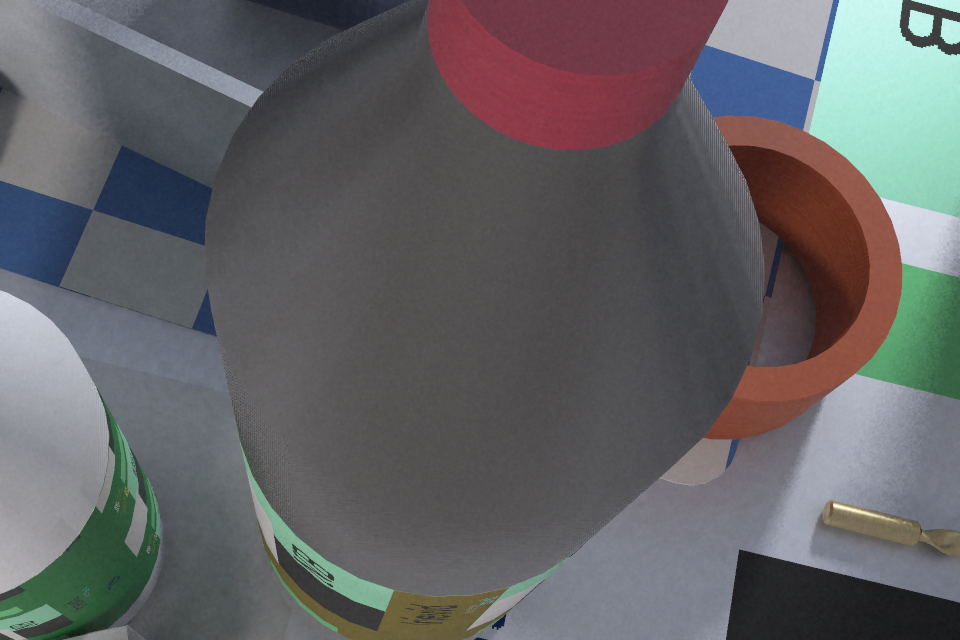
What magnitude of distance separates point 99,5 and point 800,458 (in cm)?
29.3

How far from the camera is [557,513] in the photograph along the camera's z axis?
19.0cm

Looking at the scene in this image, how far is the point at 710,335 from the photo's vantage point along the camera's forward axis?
0.185 meters

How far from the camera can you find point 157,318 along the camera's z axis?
436mm

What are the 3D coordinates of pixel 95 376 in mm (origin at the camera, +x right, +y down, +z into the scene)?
(-125, 18, 427)

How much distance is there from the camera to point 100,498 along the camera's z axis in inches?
11.71

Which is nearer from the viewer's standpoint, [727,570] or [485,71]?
[485,71]

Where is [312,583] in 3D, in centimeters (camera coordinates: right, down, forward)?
(-3.9, 6.2, 30.8)

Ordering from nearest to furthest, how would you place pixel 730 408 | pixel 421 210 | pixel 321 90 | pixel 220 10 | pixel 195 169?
pixel 421 210
pixel 321 90
pixel 730 408
pixel 195 169
pixel 220 10

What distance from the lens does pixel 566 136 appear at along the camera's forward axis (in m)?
0.138

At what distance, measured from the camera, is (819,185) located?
433 millimetres

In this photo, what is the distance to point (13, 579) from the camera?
0.281m

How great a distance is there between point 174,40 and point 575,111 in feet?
1.191

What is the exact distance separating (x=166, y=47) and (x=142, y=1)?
0.096m

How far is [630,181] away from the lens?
152 mm

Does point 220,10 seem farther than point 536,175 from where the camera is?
Yes

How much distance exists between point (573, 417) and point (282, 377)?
4.2cm
